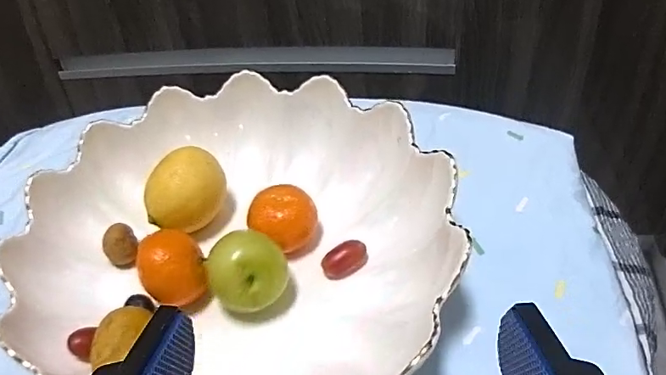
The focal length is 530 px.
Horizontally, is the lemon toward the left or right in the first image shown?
Left
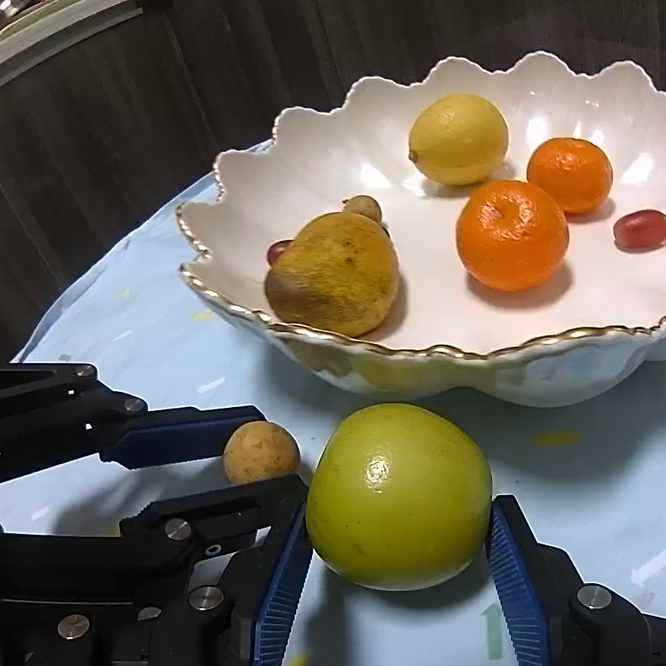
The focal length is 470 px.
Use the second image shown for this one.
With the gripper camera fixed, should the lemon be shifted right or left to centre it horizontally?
Left
